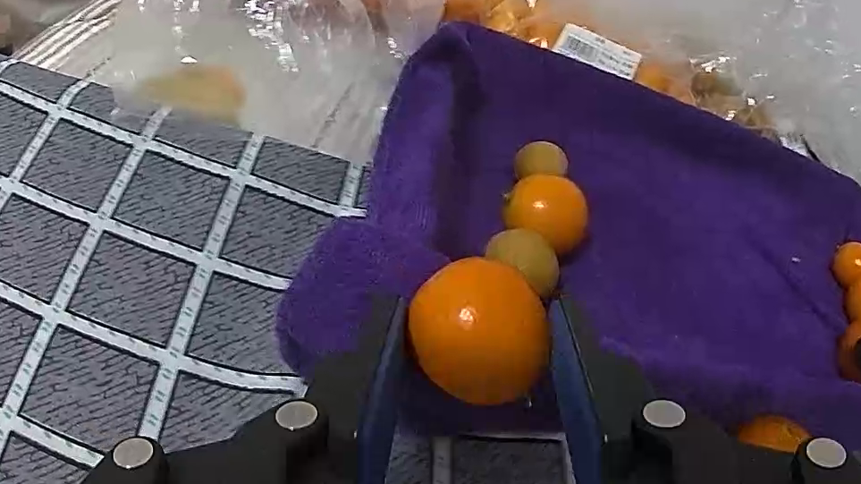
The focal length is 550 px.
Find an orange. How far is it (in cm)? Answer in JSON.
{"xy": [478, 334], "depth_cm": 10.3}
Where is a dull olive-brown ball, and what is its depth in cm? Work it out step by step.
Pixel: (528, 253)
Endpoints: (496, 234), (558, 278)
Apparent span = sqrt((558 - 496)^2 + (278 - 234)^2) = 76 px
True span: about 2.7 cm
Depth = focal length * true span / apparent span = 550 * 2.7 / 76 = 19.5 cm
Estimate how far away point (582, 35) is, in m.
0.372
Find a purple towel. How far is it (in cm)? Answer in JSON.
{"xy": [697, 274], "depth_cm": 24.8}
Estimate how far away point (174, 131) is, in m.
0.194
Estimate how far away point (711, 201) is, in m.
0.311
